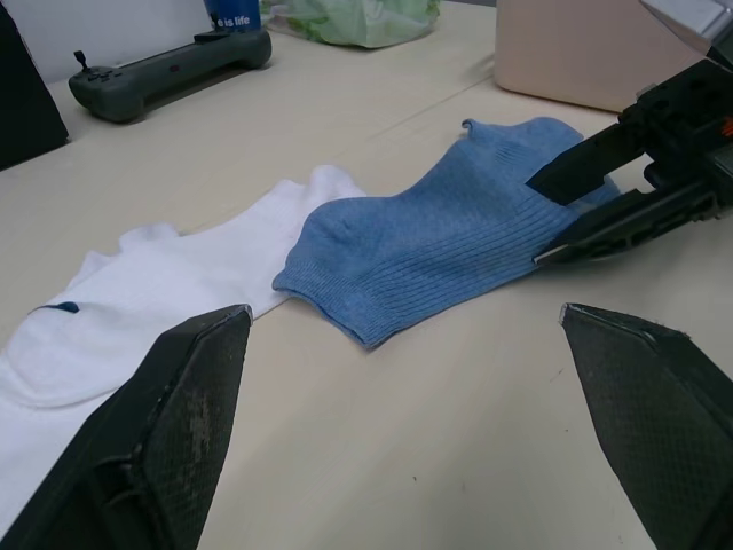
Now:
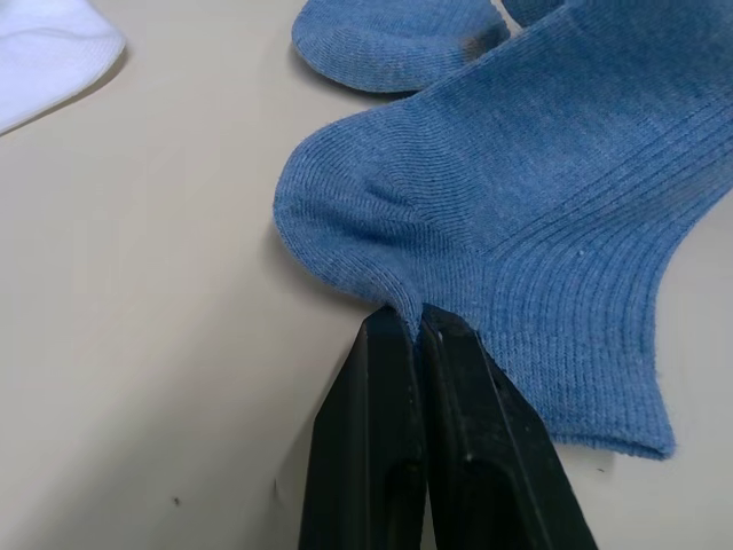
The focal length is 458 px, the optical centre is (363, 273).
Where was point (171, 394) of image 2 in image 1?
[412, 428]
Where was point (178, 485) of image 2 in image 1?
[415, 472]
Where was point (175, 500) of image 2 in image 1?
[414, 479]
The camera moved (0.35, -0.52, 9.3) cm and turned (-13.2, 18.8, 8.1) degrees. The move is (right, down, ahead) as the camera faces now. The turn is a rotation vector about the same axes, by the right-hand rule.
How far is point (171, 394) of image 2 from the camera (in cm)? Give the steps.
Match in image 1: (412, 428)
Lens distortion: small
Corrected for the turn = (412, 428) rotated by (13.2, -18.8, -8.1) degrees = (275, 320)
Parallax in x = 275 - 171 = 104 px
Pixels from centre = 275 - 363 = -88 px
Depth = (focal length * move right - pixels from centre * move ahead) / parallax = (458 * 0.35 - (-88) * 9.3) / 104 = (160.3 - (-818.4)) / 104 = 978.7 / 104 = 9.4 cm
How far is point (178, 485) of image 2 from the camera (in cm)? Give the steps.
Match in image 1: (415, 472)
Lens distortion: small
Corrected for the turn = (415, 472) rotated by (13.2, -18.8, -8.1) degrees = (283, 359)
Parallax in y = 359 - 485 = -126 px
Pixels from centre = 359 - 273 = 86 px
Depth = (focal length * move down - pixels from centre * move ahead) / parallax = (458 * (-0.52) - 86 * 9.3) / (-126) = (-238.16 - 799.8) / (-126) = -1037.96 / (-126) = 8.2 cm
